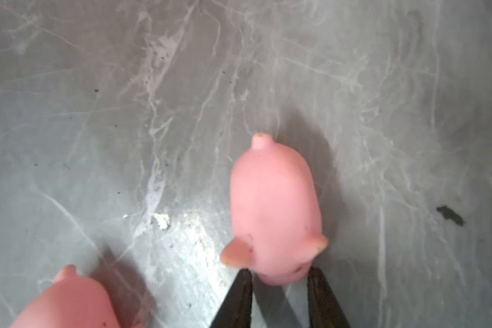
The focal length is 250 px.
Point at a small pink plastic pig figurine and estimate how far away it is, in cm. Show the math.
Position in the image: (278, 242)
Edges: (230, 204), (320, 216)
Span in pixels = √((320 − 230)² + (216 − 204)²) = 91 px
Real span ≈ 3.2 cm
Distance from the camera = focal length × real span / span in pixels = 250 × 3.2 / 91 = 8.8 cm
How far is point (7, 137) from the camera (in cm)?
11.9
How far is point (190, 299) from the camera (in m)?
0.105
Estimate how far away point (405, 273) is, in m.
0.097
